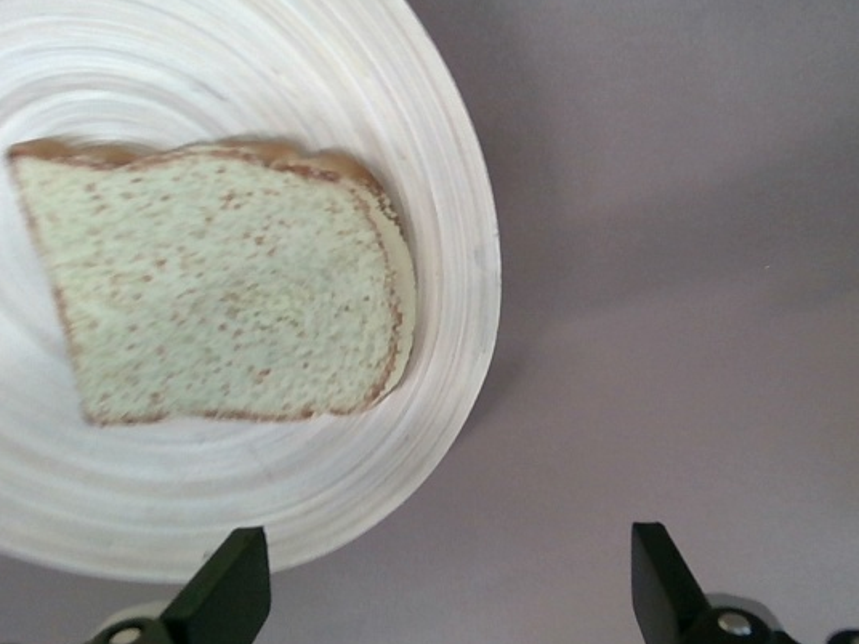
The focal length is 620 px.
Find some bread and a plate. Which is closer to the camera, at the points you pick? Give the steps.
Bread: at (225, 290), depth ~ 23.9 cm
Plate: at (431, 164), depth ~ 21.6 cm
Compare the depths: 21.6 < 23.9
Answer: plate
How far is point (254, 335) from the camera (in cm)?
24.6
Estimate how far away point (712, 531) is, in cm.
32.3
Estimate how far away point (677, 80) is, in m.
0.238
